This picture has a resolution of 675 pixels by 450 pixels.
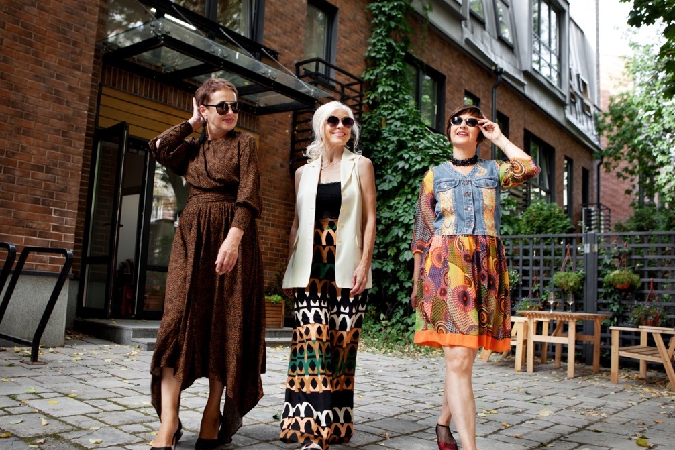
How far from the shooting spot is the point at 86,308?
757 cm

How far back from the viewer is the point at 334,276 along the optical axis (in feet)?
10.1

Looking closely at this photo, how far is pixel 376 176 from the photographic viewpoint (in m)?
10.6

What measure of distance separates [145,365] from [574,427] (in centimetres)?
361

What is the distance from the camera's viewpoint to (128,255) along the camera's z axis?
952 cm

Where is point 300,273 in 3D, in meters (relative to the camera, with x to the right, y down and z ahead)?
(-0.19, 0.25, 3.08)

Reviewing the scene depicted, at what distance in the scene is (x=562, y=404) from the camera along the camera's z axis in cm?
511

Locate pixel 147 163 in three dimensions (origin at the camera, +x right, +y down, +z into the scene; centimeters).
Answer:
(-261, -84, 812)

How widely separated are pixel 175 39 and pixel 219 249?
498cm

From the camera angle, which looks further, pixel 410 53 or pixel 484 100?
pixel 484 100

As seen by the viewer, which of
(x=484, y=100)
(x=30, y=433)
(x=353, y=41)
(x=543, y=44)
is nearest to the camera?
(x=30, y=433)

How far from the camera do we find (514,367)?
7.82 m

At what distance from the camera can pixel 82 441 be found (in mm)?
2876

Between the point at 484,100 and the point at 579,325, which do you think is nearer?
the point at 579,325

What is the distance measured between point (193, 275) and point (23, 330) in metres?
4.08

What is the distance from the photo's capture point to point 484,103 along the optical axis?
15.9m

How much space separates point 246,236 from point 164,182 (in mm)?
6379

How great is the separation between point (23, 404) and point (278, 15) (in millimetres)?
7922

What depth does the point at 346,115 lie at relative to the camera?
3197mm

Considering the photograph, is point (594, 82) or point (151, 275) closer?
point (151, 275)

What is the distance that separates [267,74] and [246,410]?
19.7 feet

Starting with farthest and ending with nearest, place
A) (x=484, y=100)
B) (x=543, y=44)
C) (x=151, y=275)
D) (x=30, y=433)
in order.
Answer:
(x=543, y=44)
(x=484, y=100)
(x=151, y=275)
(x=30, y=433)

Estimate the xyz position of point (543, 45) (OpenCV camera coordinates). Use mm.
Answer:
(6446, -5625, 19088)
